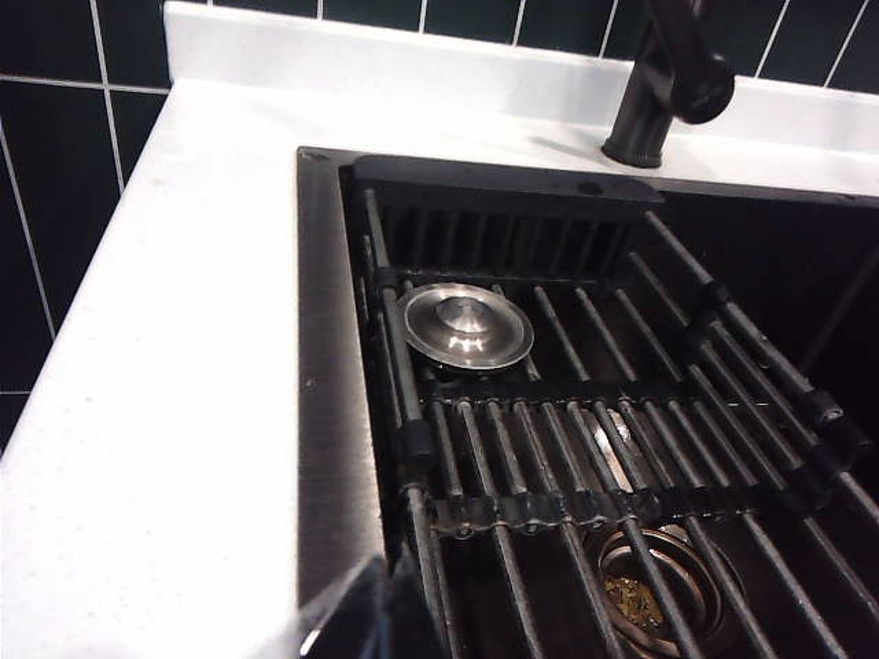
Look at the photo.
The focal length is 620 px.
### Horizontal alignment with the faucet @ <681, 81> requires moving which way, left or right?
right

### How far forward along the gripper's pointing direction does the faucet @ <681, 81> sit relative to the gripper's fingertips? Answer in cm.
36.2

